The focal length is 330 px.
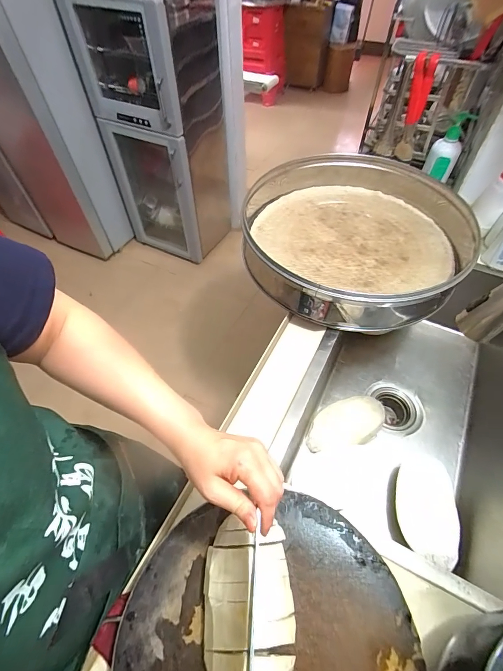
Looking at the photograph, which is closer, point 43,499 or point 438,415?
point 43,499

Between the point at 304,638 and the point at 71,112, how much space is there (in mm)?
1946

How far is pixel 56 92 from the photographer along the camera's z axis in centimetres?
141.2

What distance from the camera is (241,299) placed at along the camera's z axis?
166.6 centimetres

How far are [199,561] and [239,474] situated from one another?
19.6 cm

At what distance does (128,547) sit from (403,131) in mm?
1028

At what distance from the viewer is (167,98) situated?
122.5cm

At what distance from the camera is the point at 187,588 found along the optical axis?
1.307 feet

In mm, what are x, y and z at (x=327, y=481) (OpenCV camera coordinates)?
(158, 305, 683)

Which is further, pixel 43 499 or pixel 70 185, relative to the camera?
pixel 70 185

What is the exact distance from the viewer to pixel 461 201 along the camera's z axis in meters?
0.769

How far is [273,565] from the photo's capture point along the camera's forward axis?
38.4 cm

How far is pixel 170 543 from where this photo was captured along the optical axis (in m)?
0.425

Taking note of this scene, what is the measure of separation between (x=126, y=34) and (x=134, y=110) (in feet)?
0.786

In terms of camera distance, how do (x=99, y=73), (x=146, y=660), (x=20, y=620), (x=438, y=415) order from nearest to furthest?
(x=20, y=620), (x=146, y=660), (x=438, y=415), (x=99, y=73)

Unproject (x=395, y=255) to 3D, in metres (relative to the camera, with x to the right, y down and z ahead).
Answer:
(0.341, -0.189, 0.773)

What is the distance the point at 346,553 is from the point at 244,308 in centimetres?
130.0

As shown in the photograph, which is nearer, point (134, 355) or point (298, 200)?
point (134, 355)

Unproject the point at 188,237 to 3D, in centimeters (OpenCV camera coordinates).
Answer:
(-34.2, -53.3, 178.3)

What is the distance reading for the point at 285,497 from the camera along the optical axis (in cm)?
45.4

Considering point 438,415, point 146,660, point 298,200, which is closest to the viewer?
point 146,660

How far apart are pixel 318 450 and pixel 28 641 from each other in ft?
1.845

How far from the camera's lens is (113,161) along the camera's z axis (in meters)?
1.630
